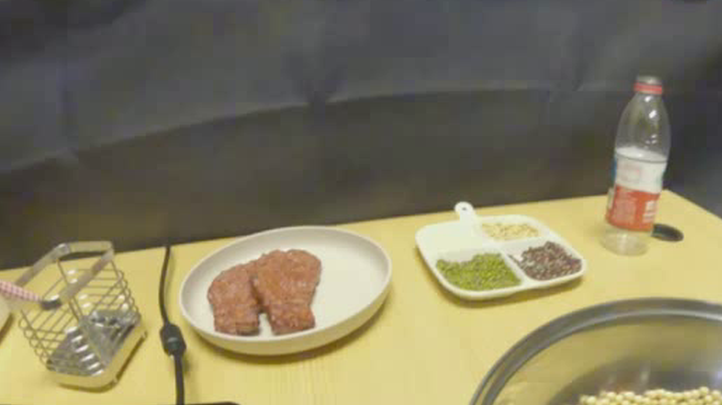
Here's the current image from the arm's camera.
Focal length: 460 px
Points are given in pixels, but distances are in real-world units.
1. What's the as-the-crow-flies distance from point (229, 273) to point (311, 25)?
Approx. 33.7 cm
2. What's the as-the-crow-flies distance from point (429, 84) to point (614, 380)?
Approx. 43.9 cm
3. What's the as-the-crow-flies distance from point (147, 55) to point (191, 320)?
Approx. 35.5 cm
4. Which would the camera see as farther away: point (147, 55) or point (614, 380)?
Point (147, 55)
5. Point (311, 25) nearer to the lens than point (481, 142)?
Yes
6. Which object lies further away from the lens, point (429, 84) or point (229, 273)?
Point (429, 84)
7. How far is point (191, 320) from me, looking through this camera?
Approx. 37.6 cm
